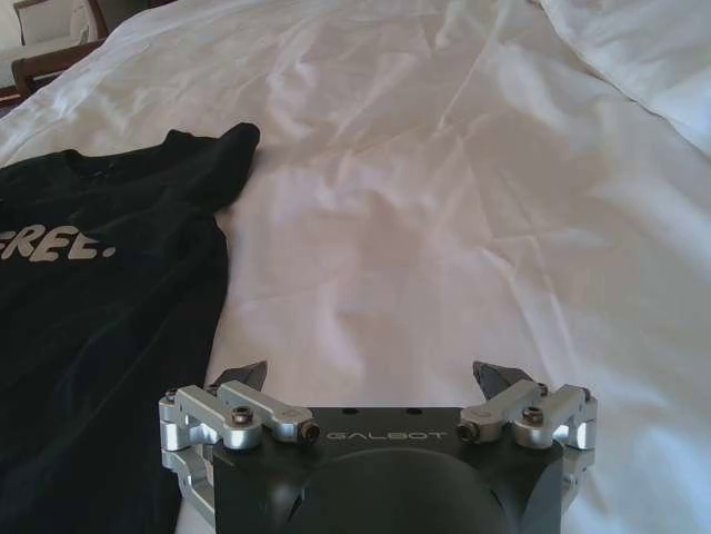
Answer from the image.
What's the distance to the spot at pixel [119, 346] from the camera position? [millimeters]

It's roughly 319 millimeters from the lens.

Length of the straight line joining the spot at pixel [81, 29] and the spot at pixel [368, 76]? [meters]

Roughly 3.028 meters.

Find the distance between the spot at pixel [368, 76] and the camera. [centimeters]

60.7 centimeters, roughly.

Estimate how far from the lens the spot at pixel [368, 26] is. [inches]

Somewhere near 29.6 inches.

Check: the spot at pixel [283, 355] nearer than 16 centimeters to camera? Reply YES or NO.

NO

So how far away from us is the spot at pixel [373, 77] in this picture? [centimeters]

I'd estimate 60.3 centimeters.

